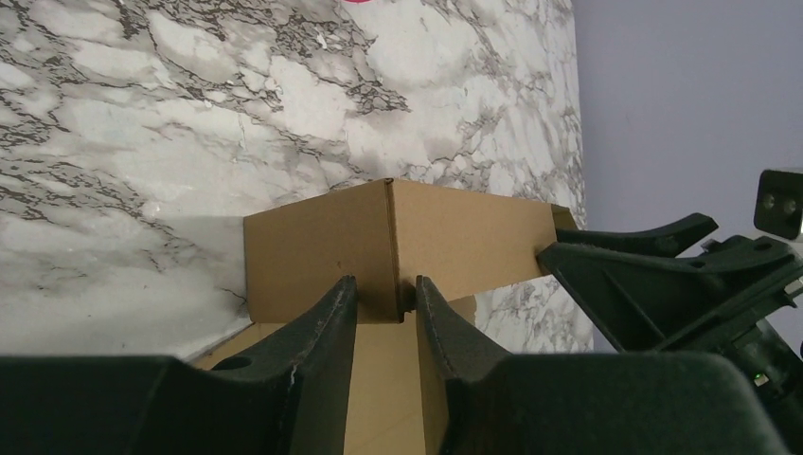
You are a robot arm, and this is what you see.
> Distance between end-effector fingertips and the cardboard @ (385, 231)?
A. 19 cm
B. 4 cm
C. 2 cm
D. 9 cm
C
